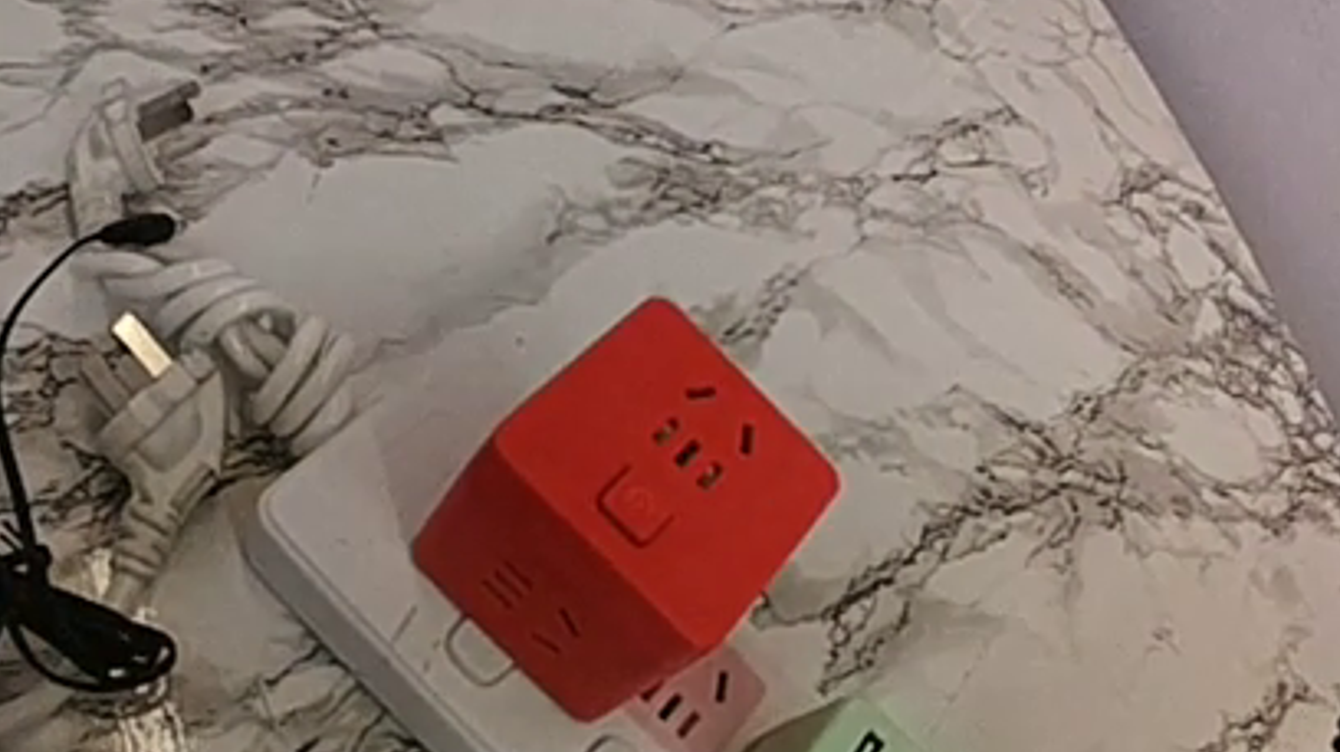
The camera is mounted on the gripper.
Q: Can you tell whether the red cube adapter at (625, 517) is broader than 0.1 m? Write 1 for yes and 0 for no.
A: 0
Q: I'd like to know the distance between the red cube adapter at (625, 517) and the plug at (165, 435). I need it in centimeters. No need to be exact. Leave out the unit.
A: 12
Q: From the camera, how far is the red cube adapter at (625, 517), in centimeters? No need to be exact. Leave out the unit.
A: 21
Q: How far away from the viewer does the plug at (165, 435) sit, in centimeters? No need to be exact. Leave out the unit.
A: 23
